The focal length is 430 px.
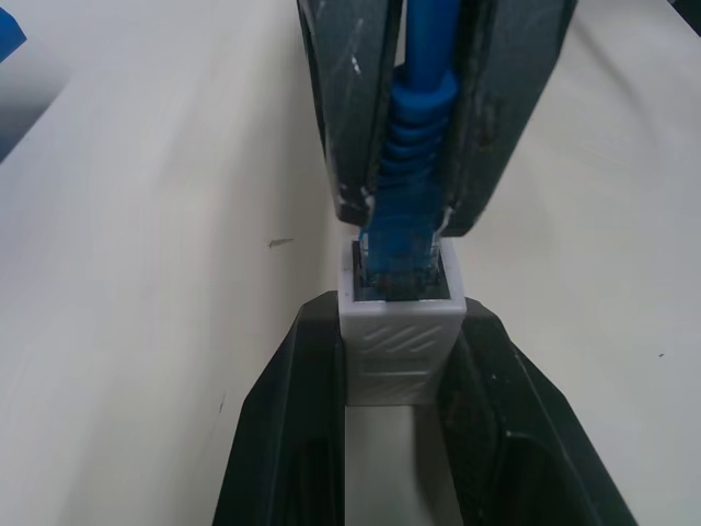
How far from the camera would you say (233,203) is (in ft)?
0.442

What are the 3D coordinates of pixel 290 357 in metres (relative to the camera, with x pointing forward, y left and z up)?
(0.067, 0.009, -0.014)

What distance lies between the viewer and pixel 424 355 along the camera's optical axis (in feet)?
0.248

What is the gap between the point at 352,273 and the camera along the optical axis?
7.3cm

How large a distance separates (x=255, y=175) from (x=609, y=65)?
0.523 ft

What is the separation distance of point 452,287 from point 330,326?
0.022m

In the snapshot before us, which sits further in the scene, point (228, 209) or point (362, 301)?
point (228, 209)

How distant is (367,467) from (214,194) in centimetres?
9.5

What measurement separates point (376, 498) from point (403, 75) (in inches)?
2.88

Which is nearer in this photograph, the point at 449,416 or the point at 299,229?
the point at 449,416

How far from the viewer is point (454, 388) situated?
7.4 centimetres

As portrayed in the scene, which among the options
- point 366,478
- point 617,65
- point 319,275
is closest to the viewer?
point 366,478

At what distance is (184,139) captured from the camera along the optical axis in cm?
15.7

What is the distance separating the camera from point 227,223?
0.129 m

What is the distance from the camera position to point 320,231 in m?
0.124

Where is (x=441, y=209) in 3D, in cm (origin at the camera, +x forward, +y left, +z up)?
(6.0, -1.3, 0.8)

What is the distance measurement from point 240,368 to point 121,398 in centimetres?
2.7

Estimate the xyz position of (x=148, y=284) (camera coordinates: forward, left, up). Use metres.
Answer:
(0.115, 0.054, -0.005)

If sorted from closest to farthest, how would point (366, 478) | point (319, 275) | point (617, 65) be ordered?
1. point (366, 478)
2. point (319, 275)
3. point (617, 65)

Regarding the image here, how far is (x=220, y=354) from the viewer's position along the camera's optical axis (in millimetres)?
101

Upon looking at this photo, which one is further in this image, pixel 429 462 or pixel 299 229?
pixel 299 229

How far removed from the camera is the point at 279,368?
0.216 ft

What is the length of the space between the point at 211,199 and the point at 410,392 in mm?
89
